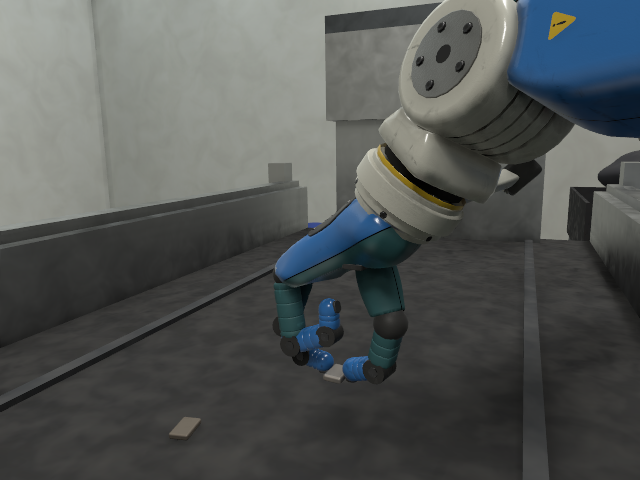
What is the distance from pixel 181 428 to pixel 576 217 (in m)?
2.012

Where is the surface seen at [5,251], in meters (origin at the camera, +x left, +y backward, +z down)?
(0.447, -0.717, 0.016)

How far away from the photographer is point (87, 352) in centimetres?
69.8

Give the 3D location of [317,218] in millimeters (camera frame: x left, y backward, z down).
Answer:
(26, -5258, -224)

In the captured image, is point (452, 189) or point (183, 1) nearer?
point (452, 189)

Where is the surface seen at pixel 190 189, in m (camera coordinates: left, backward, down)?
(1.483, -5.782, -0.578)

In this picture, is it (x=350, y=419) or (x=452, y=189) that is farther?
(x=350, y=419)

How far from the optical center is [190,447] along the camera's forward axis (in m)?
0.473

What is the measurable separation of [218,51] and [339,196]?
170.49 inches

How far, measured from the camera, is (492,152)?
0.260m

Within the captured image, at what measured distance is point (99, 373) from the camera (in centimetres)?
63.2

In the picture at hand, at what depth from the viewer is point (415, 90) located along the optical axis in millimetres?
251

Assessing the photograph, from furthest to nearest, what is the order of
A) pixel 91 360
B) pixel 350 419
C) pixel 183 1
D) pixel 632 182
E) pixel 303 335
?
pixel 183 1
pixel 632 182
pixel 91 360
pixel 350 419
pixel 303 335

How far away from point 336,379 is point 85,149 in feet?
20.585

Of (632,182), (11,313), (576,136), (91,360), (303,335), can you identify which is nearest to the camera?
(303,335)

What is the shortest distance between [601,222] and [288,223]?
0.862m

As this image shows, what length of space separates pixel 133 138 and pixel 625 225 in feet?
19.164

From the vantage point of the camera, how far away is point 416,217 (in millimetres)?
262

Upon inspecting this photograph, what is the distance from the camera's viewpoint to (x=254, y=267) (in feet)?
3.848

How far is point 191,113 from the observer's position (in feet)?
18.370

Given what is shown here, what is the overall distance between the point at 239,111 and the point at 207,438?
5184 mm

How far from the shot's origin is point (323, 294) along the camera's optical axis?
952 millimetres

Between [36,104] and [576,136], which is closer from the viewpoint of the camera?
[576,136]
